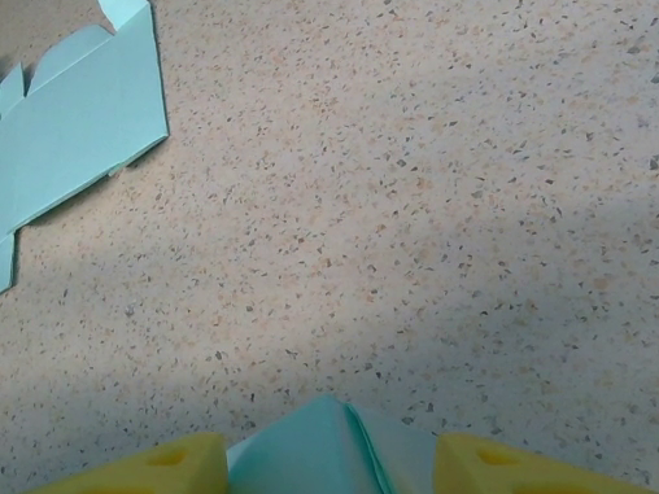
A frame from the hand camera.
Please compare pixel (546,293) and pixel (395,30) and say which is nearer to the camera.
A: pixel (546,293) B: pixel (395,30)
A
Is it pixel (511,336) or pixel (452,140) that's closer to the camera?
A: pixel (511,336) B: pixel (452,140)
A
If I'm looking through this camera, how far away is pixel (240,11)?
A: 1210 mm B: 344 mm C: 645 mm D: 184 mm
B
how far away is pixel (563,218) from the camera in this shot
A: 344 mm B: 190 mm C: 105 mm D: 58 mm
B
What's the camera depth reading for pixel (640,47)?
A: 300 mm B: 204 mm
B
What's the 3D distance pixel (640,47) to pixel (546,293)?
A: 108 mm B: 60 mm C: 346 mm D: 193 mm
A
